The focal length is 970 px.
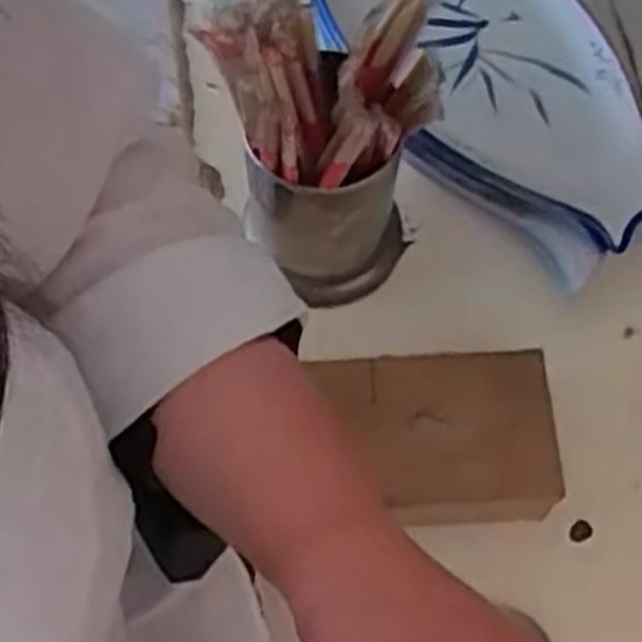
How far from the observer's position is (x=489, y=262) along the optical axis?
0.727 m

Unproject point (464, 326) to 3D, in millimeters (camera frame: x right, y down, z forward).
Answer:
(110, 4, 743)

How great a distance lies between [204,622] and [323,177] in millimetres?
245

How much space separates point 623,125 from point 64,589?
1.810 ft

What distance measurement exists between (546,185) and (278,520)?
0.418m

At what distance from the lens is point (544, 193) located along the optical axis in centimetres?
69.5

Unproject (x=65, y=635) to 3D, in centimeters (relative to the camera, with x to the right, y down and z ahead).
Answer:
(-6.8, 8.4, 26.5)

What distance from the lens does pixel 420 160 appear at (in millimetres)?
705

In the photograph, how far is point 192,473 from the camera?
0.378 m

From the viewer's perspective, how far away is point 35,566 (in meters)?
0.251

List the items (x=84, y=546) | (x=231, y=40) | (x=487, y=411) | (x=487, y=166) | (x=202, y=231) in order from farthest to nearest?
(x=487, y=166) > (x=487, y=411) > (x=231, y=40) > (x=202, y=231) > (x=84, y=546)

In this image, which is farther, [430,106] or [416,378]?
[416,378]

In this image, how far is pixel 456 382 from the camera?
0.629 m

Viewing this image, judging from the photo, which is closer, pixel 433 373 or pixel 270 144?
pixel 270 144

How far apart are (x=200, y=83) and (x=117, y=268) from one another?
0.434 meters

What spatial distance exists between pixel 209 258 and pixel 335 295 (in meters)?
0.329

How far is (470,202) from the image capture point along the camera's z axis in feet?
2.338

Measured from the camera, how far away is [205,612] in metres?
0.491

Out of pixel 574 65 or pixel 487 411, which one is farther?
pixel 574 65

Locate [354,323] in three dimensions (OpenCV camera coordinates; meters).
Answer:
(0.027, 0.002, 0.779)

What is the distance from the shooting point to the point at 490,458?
0.619 m

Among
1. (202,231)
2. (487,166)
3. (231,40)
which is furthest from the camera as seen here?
(487,166)

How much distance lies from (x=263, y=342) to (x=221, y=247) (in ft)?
0.153
